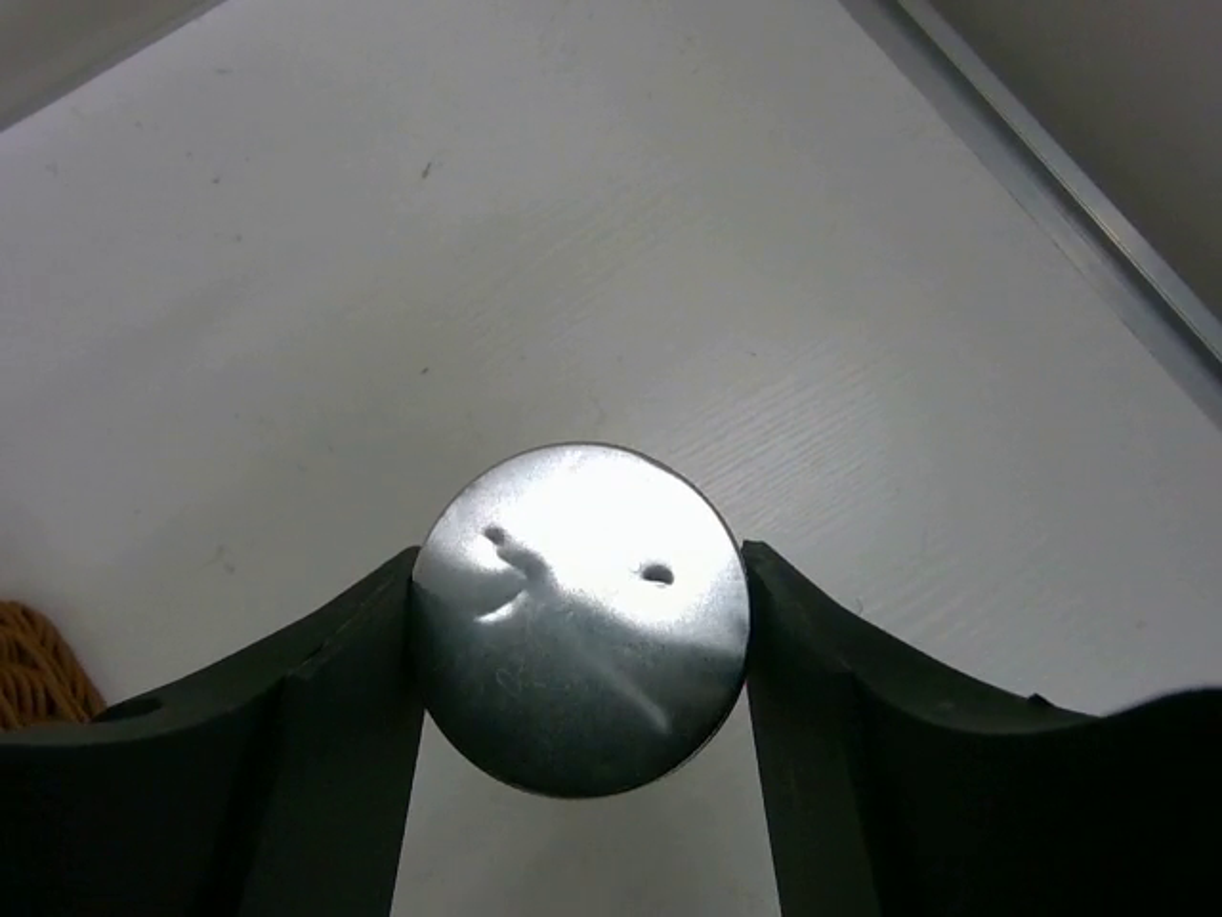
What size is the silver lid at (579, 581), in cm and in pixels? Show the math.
Physical span ~ 5.6 cm
Opposite edges: (579, 446), (579, 795)
Span in the image = 795 - 446 = 349 px
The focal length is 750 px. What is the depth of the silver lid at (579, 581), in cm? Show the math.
Depth = focal length * physical span / span in the image = 750 * 5.6 / 349 = 12.0 cm
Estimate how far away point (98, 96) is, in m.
0.347
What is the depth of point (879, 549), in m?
0.264
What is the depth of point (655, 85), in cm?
31.8
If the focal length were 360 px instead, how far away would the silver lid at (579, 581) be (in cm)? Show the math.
Depth = focal length * physical span / span in the image = 360 * 5.6 / 349 = 5.8 cm
